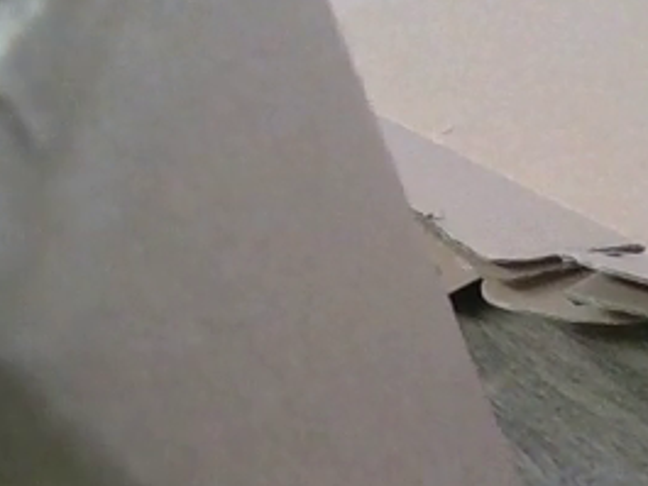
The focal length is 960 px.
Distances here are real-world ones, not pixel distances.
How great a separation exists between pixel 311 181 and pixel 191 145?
0.02m

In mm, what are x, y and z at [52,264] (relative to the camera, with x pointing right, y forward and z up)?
(-11, 40, -1)

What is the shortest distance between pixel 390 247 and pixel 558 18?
1.058ft

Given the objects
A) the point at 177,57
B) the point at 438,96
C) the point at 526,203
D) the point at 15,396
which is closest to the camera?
the point at 15,396

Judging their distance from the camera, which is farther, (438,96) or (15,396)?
(438,96)

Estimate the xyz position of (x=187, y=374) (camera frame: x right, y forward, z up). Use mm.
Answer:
(-6, 47, -6)

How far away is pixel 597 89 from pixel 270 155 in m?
0.30

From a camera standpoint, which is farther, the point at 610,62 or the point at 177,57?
the point at 610,62

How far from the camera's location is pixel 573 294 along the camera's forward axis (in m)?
0.24

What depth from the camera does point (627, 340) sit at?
0.888ft

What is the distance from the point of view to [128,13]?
54 millimetres

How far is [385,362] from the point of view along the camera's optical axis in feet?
0.26

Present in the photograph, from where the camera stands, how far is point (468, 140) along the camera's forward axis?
12.93 inches

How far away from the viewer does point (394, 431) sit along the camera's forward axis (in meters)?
0.07

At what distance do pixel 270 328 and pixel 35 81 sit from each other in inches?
0.82

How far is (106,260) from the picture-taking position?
44mm

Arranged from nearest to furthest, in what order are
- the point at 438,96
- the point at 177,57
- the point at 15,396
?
1. the point at 15,396
2. the point at 177,57
3. the point at 438,96

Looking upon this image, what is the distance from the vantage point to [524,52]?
0.37 m

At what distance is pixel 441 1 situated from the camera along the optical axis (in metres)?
0.41

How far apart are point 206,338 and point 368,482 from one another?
2.1cm

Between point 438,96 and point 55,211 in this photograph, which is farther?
point 438,96

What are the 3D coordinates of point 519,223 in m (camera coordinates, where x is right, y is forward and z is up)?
(0.057, 0.275, 0.006)
